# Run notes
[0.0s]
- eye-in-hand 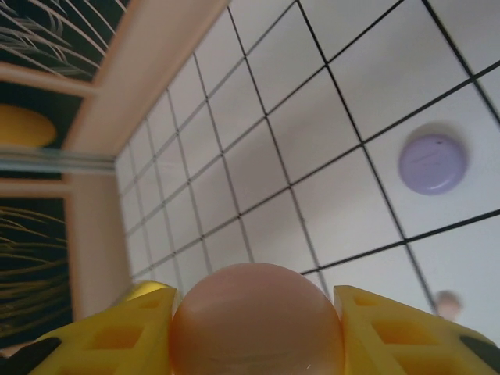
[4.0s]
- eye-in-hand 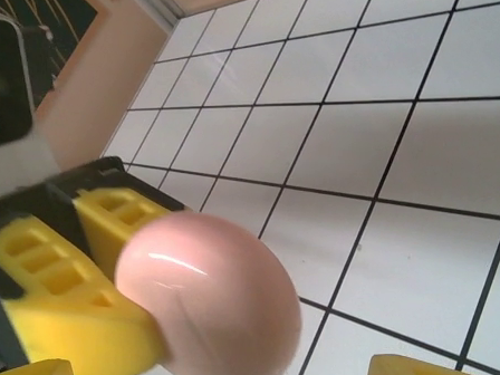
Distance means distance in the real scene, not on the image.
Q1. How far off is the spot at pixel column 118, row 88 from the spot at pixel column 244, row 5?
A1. 11.0 inches

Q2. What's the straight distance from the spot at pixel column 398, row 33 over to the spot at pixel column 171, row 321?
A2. 17.3 inches

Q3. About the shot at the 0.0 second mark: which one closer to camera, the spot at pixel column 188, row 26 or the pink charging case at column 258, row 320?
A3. the pink charging case at column 258, row 320

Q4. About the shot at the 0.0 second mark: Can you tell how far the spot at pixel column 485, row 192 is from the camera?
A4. 9.1 inches

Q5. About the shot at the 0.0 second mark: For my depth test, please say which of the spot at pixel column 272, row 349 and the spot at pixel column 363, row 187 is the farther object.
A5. the spot at pixel column 363, row 187

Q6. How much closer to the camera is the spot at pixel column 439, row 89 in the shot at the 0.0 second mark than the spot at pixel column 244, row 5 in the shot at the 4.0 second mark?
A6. 17.2 inches

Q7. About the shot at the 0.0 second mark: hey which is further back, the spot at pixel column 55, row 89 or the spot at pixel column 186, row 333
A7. the spot at pixel column 55, row 89

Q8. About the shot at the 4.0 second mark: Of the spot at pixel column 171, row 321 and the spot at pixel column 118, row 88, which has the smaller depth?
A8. the spot at pixel column 171, row 321

